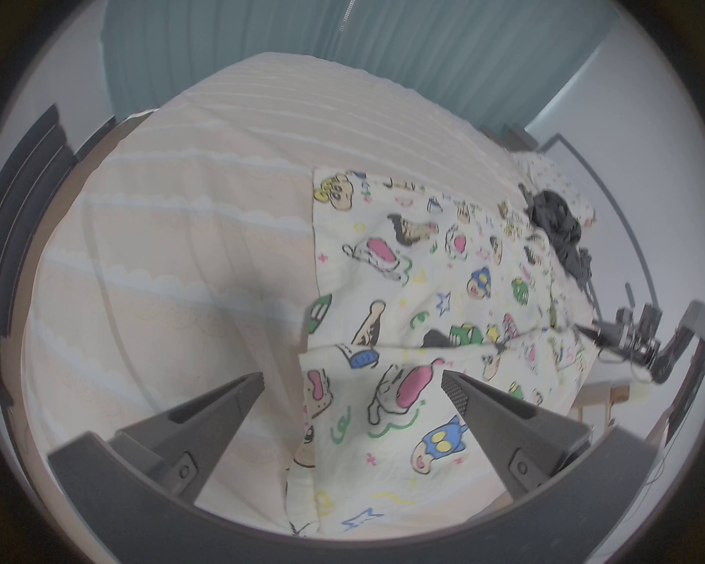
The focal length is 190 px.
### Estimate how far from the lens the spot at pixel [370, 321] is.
Around 13.4 cm.

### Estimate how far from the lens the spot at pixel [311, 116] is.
Around 25.2 cm.

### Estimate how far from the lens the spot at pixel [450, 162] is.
Around 35.4 cm.

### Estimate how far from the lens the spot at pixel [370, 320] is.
Around 13.4 cm.

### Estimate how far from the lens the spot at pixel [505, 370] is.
Around 15.4 cm.

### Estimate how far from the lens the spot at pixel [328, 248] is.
Around 15.6 cm.

